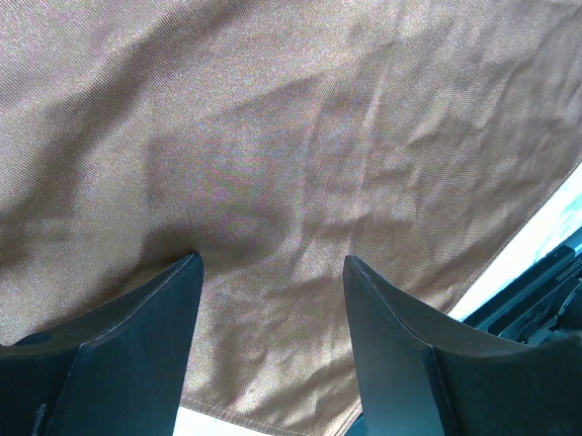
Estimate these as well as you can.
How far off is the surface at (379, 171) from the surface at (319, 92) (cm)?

5.1 centimeters

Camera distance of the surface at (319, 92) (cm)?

14.8 centimeters

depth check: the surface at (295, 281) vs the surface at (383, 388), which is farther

the surface at (295, 281)

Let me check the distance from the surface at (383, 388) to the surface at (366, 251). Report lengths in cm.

11.5 centimeters

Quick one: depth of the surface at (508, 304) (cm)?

31.6 centimeters

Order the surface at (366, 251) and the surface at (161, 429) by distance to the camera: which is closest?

the surface at (161, 429)

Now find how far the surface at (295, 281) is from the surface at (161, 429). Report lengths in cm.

9.2 centimeters

